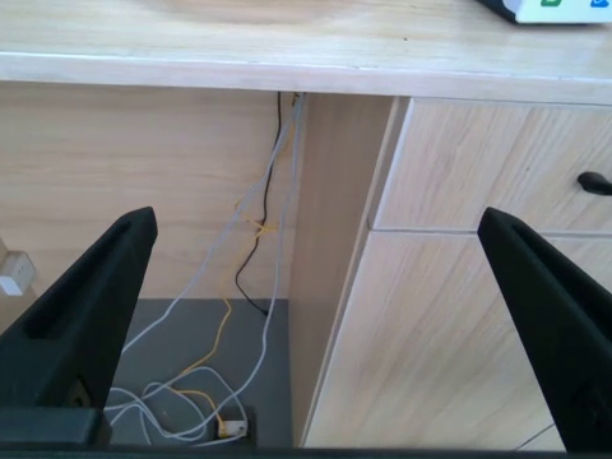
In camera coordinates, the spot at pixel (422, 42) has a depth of 0.32 m.
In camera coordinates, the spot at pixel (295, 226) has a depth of 1.11 m.
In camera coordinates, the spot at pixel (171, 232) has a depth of 1.14 m.
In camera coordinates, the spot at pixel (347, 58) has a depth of 0.29 m.
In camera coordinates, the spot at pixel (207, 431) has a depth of 1.09 m.
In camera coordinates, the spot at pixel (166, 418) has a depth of 1.10 m.
